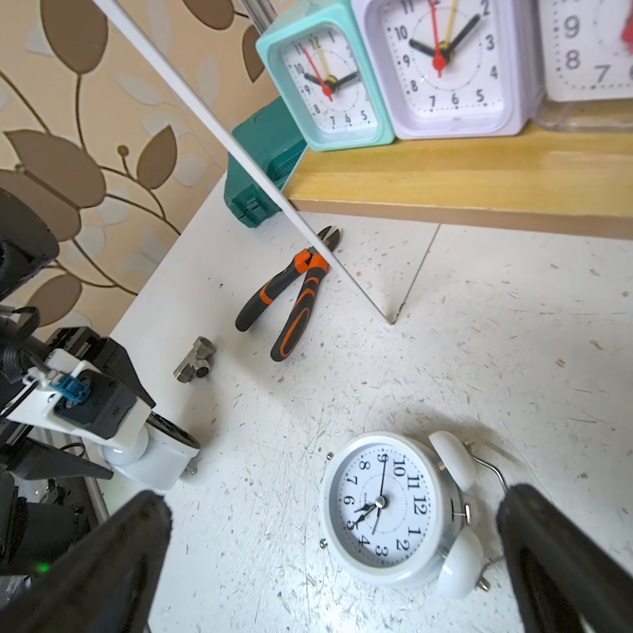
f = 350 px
- If the arm drove the camera straight at either of the orange-and-black handle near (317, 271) or the teal clock at the same speed, which would leave less time to stop before impact?
A. the teal clock B. the orange-and-black handle
- A.
- Reading the picture as a north-up map, is the teal clock further south than the orange-and-black handle?
A. no B. yes
- A.
- Suppose a cable pulls the orange-and-black handle and the teal clock toward the lens at the same speed. Does the teal clock arrive first?
A. no B. yes
- B.
